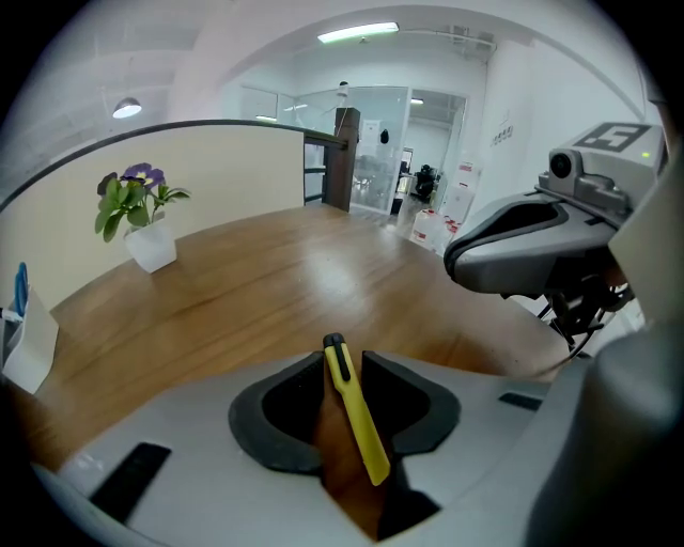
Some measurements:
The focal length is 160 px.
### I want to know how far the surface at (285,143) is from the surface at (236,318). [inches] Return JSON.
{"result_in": 30.0}

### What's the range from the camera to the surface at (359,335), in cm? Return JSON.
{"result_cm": 13.0}

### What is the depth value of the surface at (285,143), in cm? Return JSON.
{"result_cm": 57.1}

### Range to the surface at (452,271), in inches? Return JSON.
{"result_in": 3.3}

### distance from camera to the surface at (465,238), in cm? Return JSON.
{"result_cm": 8.3}

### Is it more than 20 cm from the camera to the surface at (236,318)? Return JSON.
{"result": false}

